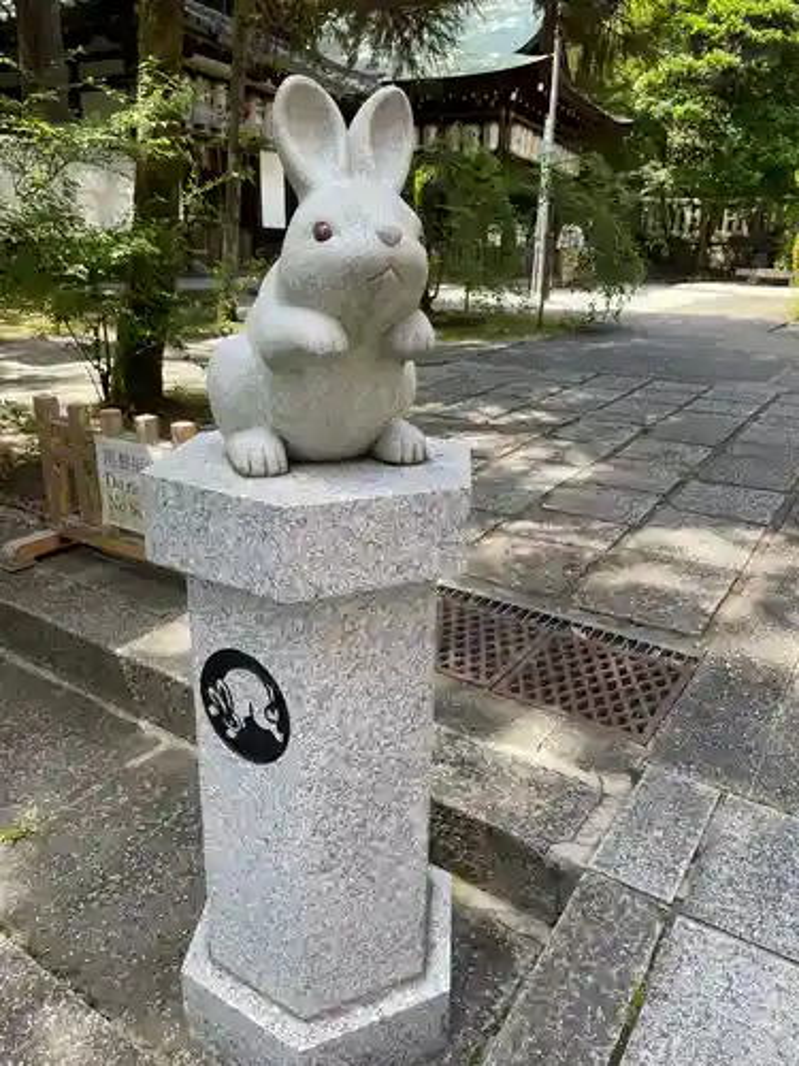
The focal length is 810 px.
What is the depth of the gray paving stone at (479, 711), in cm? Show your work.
Edges: (437, 684), (523, 716)
Physical size ≈ 29.6 cm
Apparent size = √((523 - 437)² + (716 - 684)²) = 92 px
Depth = focal length · physical size / apparent size = 810 · 29.6 / 92 = 260.6 cm
